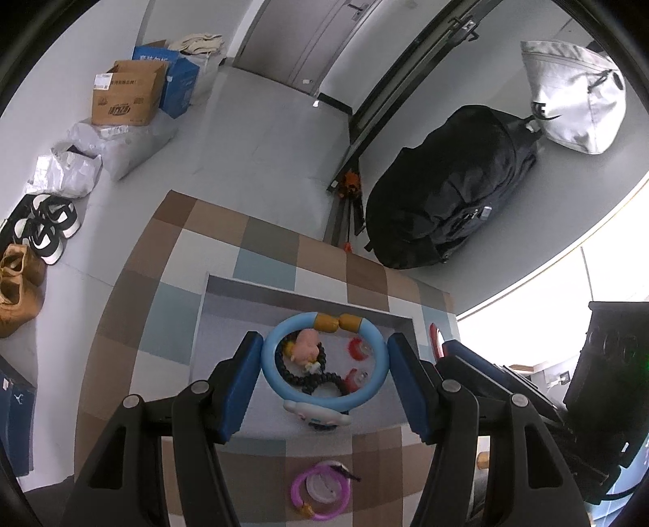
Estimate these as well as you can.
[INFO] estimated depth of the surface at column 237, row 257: 232 mm
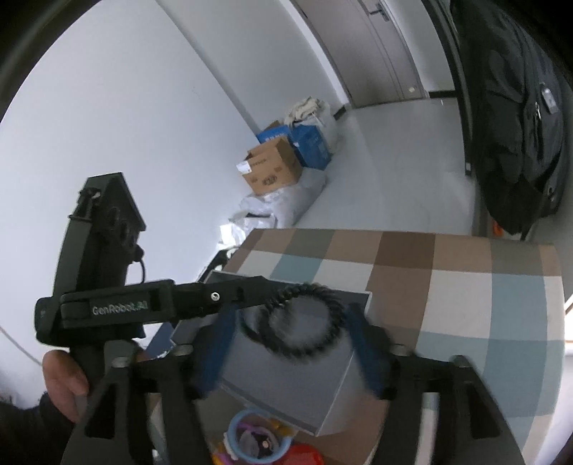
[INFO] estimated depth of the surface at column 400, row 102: 1618 mm
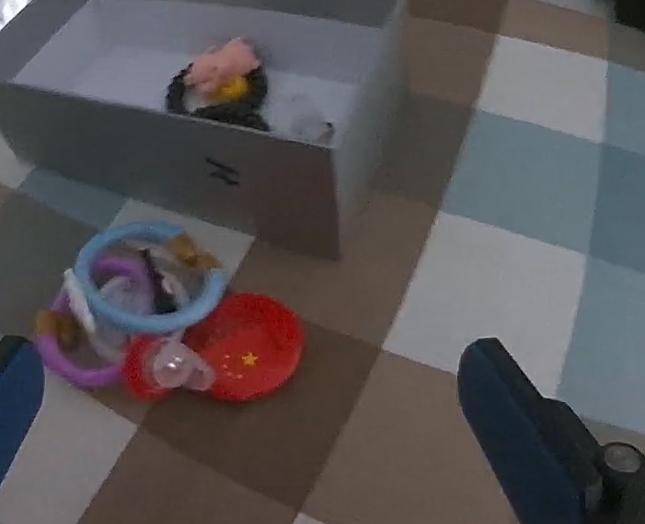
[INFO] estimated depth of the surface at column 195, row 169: 187 mm
